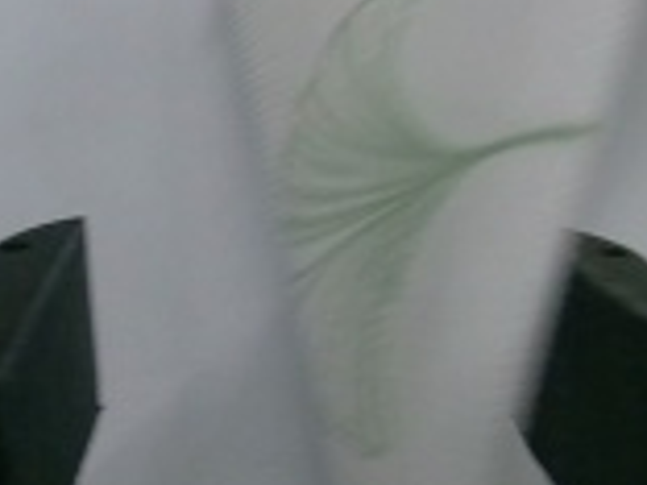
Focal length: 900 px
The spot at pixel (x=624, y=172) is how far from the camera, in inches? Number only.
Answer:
5.2
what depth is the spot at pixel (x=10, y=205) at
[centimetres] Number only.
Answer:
14.7
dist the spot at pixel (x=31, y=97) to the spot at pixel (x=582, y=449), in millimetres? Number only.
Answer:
110
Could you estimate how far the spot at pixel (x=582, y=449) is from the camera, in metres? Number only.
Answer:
0.094
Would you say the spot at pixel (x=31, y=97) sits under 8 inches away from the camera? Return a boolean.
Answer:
True
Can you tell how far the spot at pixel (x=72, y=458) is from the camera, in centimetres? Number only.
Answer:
9.6
